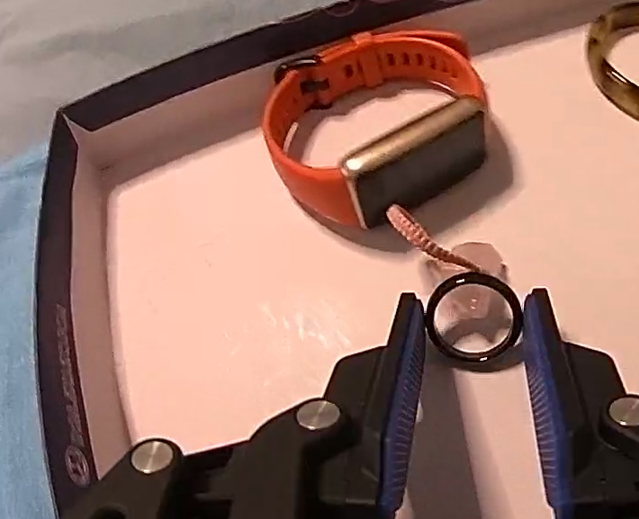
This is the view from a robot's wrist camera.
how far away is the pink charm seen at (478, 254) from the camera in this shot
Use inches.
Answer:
Somewhere near 5.6 in.
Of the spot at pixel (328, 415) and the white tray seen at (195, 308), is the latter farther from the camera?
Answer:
Yes
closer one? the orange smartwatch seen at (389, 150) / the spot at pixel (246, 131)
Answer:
That would be the orange smartwatch seen at (389, 150).
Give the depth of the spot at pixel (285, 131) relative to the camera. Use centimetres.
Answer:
17.2 cm, roughly.
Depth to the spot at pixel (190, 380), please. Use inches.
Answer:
I'd estimate 5.7 in.
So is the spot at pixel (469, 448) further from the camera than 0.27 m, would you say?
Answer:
No
